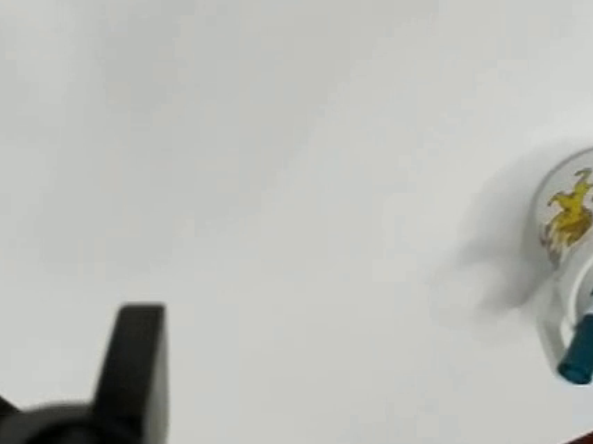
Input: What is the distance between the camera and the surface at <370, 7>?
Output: 52.3 cm
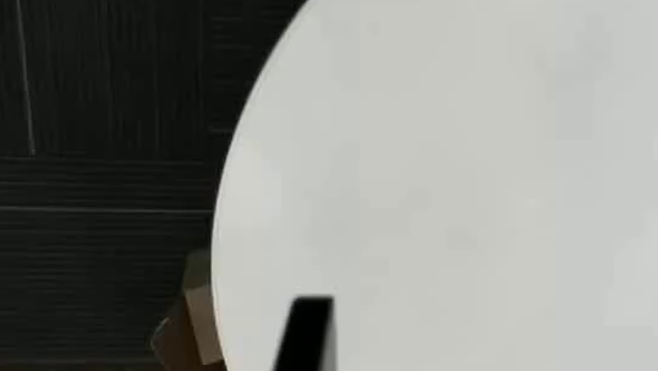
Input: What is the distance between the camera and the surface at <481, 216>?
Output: 58.7 cm
